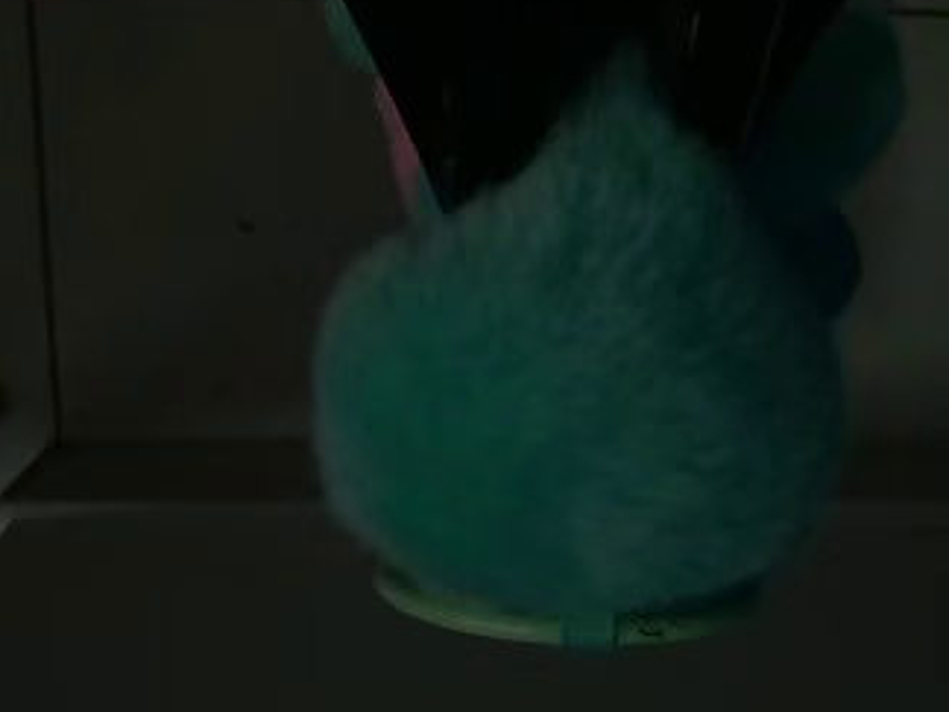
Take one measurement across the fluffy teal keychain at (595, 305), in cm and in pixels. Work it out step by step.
Actual size ~ 4.4 cm
Endpoints: (536, 640), (640, 60)
Size in the image = sqrt((640 - 536)**2 + (640 - 60)**2) = 589 px
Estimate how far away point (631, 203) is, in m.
0.08
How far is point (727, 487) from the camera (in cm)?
7.9
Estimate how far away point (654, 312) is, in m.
0.07
